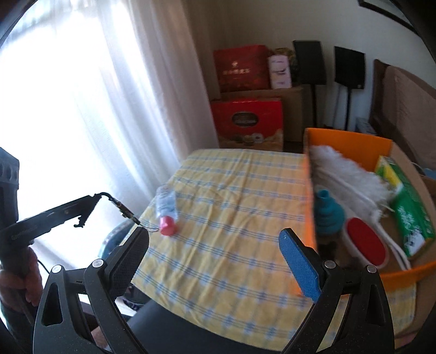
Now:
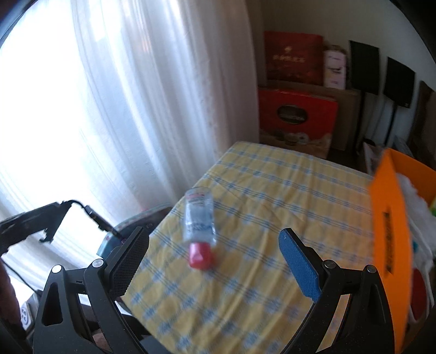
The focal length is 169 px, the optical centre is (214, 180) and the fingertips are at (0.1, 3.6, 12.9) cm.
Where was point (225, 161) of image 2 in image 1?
[185, 166]
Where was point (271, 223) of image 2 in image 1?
[215, 200]
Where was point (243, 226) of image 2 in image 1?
[195, 205]
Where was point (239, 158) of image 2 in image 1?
[195, 162]
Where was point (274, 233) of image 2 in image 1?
[217, 206]
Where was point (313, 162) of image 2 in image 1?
[252, 154]
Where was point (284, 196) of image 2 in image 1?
[226, 181]
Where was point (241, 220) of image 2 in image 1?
[194, 201]
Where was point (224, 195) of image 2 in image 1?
[183, 187]
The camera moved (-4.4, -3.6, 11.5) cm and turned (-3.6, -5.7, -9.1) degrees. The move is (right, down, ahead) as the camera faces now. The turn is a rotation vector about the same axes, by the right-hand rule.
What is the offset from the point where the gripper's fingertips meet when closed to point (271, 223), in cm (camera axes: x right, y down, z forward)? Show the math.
Match in image 1: (215, 200)
Lens distortion: too large to triangulate
Depth by eye ≈ 19.9 cm
Right of the camera ≈ 7.0 cm
Down from the camera ≈ 5.4 cm
Offset = (right, down, depth) - fingertips = (7.0, 5.4, 19.9) - (0.1, 3.6, 12.9) = (6.9, 1.8, 7.0) cm
Is that point where the fingertips would close? no
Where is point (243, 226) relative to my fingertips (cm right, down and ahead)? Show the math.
Match in image 1: (195, 205)
Lens distortion: small
Without the rotation = (195, 205) rotated by (3.6, 5.7, 9.1) degrees = (209, 192)
Parallax in x = 209 - 243 = -34 px
Pixels from centre = 209 - 214 = -5 px
Depth = (focal length · move right - pixels from centre · move ahead) / parallax = (169 · (-4.4) - (-5) · 11.5) / (-34) = (-743.6 - (-57.5)) / (-34) = -686.1 / (-34) = 20.2 cm
Right of the camera ≈ 3.6 cm
Down from the camera ≈ 5.7 cm
Offset = (right, down, depth) - fingertips = (3.6, 5.7, 20.2) - (0.1, 3.6, 12.9) = (3.5, 2.1, 7.3) cm
Is that point where the fingertips would close? no
